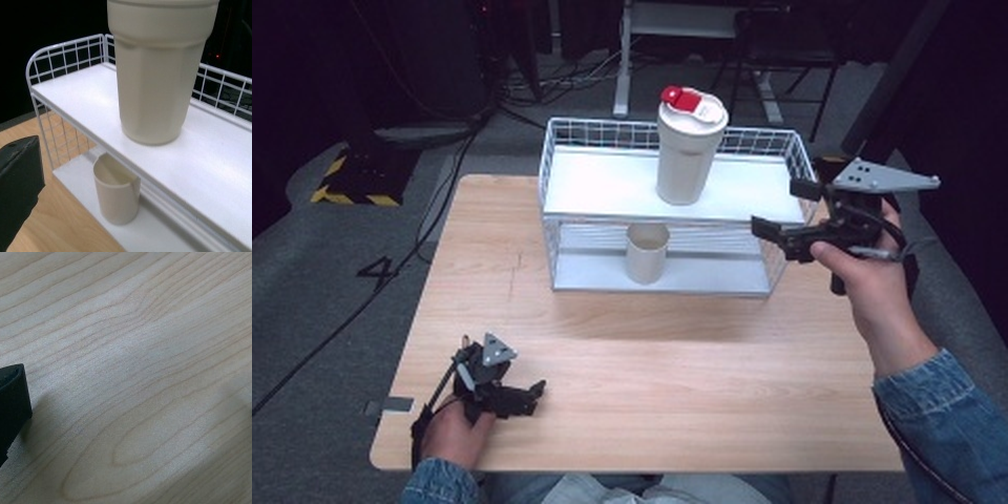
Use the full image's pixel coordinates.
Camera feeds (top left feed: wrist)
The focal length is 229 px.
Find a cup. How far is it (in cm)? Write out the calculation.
Pixel: (115, 193)
Endpoints: (97, 191), (140, 185)
Apparent size = √((140 - 97)² + (191 - 185)²) = 43 px
Real size ≈ 6.1 cm
Depth = focal length × real size / apparent size = 229 × 6.1 / 43 = 32.5 cm
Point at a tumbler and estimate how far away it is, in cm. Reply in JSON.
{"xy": [160, 67], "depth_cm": 18.5}
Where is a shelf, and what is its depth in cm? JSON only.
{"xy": [230, 158], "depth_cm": 23.5}
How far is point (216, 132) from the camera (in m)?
0.27
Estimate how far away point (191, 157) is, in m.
0.23
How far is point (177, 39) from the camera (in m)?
0.17
